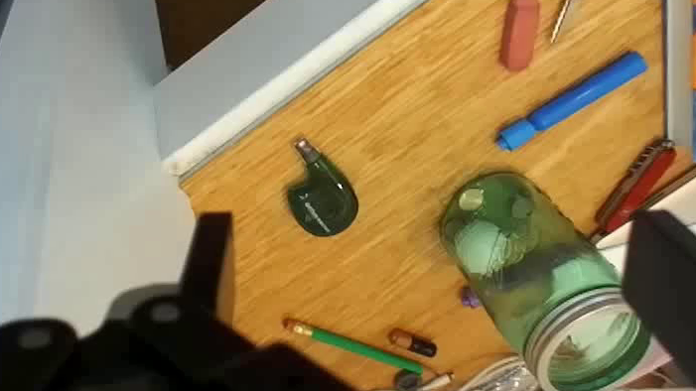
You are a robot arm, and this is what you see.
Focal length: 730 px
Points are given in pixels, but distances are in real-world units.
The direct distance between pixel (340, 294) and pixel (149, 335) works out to 52.6 cm.
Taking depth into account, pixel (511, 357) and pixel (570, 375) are 20.4 cm apart.
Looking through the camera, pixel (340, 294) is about 63.1 cm away.
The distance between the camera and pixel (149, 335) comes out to 10.9 cm.
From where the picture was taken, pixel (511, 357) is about 72.9 cm away.
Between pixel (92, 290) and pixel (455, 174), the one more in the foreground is pixel (92, 290).
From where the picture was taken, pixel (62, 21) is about 53.2 cm away.
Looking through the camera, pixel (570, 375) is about 52.7 cm away.
